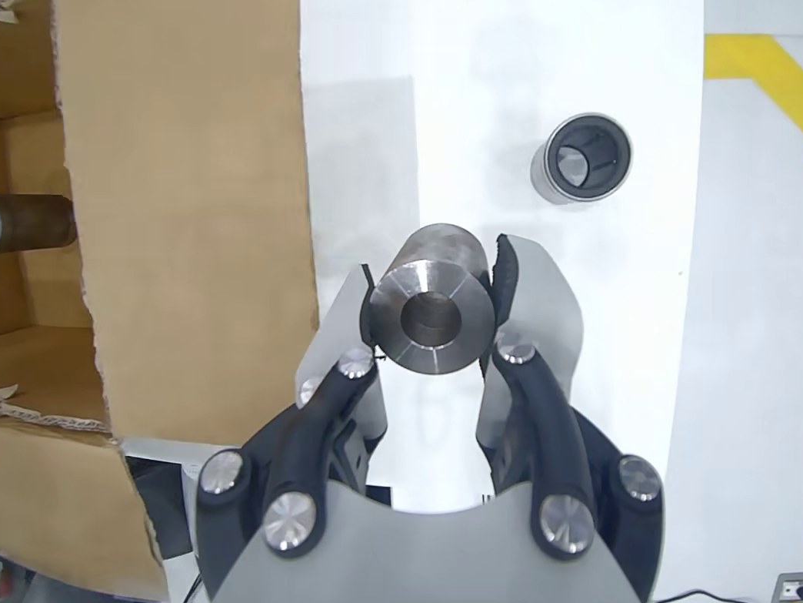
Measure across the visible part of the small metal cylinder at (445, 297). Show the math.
Real span ≈ 3.4 cm
Edge pixels: (371, 308), (488, 292)
Apparent span = √((488 - 371)² + (308 - 292)²) = 118 px
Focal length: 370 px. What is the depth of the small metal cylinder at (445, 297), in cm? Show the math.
Distance from the camera = focal length · real span / apparent span = 370 · 3.4 / 118 = 10.7 cm
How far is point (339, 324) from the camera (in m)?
0.101
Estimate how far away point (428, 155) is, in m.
0.300
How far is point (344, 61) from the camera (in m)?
0.297
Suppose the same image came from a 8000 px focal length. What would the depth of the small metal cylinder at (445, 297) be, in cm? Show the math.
Distance from the camera = focal length · real span / apparent span = 8000 · 3.4 / 118 = 230.5 cm
